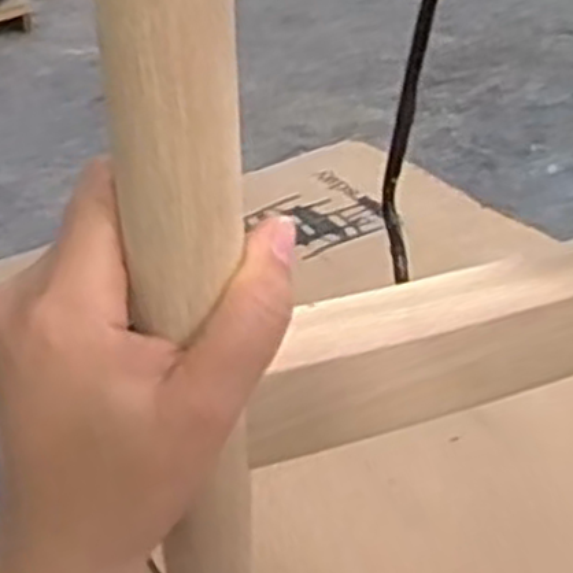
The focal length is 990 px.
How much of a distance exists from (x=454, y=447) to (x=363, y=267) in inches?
21.27

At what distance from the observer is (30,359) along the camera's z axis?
0.929ft

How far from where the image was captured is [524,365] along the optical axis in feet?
1.341

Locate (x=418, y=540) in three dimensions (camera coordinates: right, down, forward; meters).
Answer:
(0.168, 0.324, 1.264)

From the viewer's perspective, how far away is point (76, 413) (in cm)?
28.3

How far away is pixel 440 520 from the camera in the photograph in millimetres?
1294

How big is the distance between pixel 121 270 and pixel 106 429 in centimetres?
4.7

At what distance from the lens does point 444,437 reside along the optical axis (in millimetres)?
1405

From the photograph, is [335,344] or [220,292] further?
[335,344]

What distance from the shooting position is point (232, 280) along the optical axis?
0.292m

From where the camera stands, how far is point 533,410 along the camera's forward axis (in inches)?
58.38

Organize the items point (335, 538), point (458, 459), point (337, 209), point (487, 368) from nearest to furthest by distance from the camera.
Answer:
point (487, 368) < point (335, 538) < point (458, 459) < point (337, 209)

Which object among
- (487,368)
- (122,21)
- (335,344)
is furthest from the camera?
(487,368)

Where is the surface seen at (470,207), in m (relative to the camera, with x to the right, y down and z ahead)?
(0.359, -0.154, 1.955)

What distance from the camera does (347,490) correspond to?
4.358 feet

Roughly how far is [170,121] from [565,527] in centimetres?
115.1

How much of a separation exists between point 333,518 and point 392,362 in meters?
0.961

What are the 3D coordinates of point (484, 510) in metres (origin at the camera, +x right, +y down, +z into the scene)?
(0.259, 0.293, 1.306)

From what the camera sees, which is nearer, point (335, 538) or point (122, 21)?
point (122, 21)

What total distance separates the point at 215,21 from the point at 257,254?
76 millimetres

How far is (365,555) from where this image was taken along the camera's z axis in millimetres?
1233

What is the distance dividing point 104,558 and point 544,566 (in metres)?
1.022
